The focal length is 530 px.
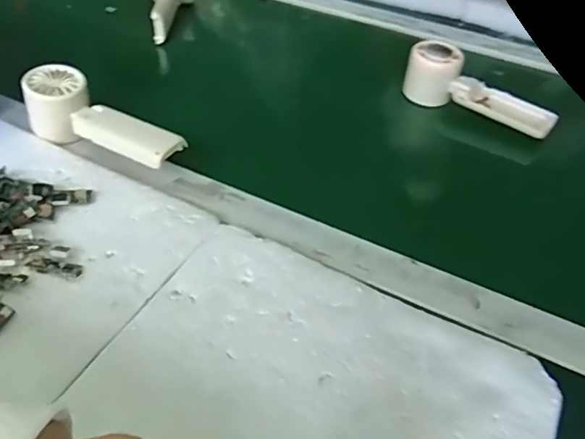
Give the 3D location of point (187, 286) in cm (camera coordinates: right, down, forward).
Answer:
(-7.7, 4.9, 38.9)

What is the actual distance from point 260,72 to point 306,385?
70.1 centimetres

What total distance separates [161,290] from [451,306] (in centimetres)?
21.2

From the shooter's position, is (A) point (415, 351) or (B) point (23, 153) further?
(B) point (23, 153)

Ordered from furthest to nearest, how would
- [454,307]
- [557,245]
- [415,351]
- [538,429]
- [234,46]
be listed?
[234,46], [557,245], [454,307], [415,351], [538,429]

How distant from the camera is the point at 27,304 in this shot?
1.207 ft

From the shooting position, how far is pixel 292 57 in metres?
0.914

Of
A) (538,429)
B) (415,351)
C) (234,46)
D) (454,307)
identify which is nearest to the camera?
(538,429)

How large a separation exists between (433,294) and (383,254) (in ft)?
0.167

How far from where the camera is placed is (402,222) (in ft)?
2.983

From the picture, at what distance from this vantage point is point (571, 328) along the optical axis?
38.5 cm

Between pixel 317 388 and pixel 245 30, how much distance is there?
726 mm

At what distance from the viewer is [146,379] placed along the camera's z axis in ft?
1.111

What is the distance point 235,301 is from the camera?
0.381 metres

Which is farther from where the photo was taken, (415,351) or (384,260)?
(384,260)

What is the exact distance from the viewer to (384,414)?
0.326 m

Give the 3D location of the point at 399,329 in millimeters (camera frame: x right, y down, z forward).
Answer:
(74, 76, 370)

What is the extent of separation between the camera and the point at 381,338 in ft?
1.192

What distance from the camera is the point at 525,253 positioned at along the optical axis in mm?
827

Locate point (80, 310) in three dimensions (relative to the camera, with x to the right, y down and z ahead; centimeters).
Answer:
(-14.6, 6.3, 36.9)

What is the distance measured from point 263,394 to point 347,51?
2.230ft

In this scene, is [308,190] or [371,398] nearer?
[371,398]

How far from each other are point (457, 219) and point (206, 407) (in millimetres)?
645
